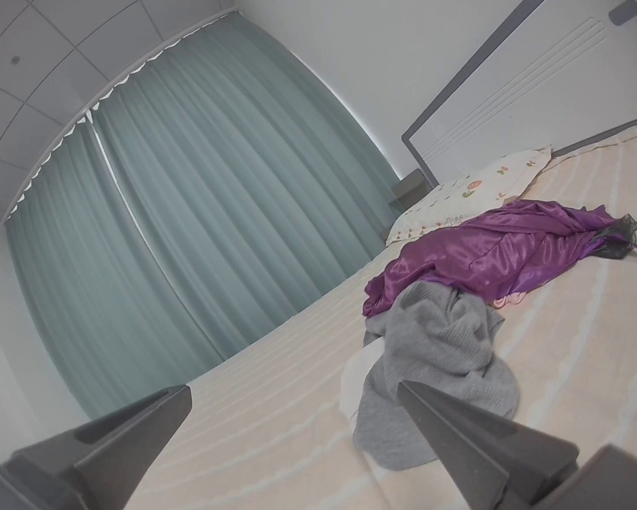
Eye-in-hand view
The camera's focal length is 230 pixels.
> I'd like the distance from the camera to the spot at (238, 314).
1.36 m
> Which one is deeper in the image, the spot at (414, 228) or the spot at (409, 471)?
the spot at (414, 228)
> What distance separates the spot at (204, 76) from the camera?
1.40 m
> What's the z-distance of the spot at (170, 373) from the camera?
1.27 m
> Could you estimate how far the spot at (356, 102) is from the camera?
1.37 m
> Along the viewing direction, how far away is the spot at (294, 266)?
1.42 m
